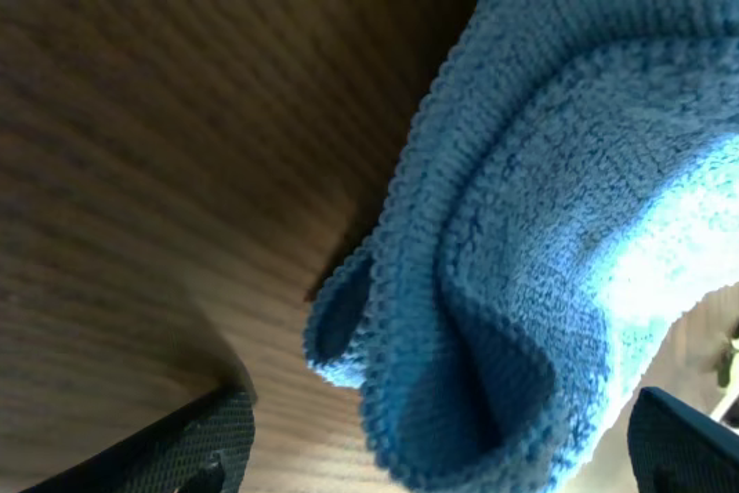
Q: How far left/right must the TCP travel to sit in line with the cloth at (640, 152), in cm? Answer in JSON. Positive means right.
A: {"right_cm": 4.1}
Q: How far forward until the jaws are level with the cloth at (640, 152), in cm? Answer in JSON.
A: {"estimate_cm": 1.8}
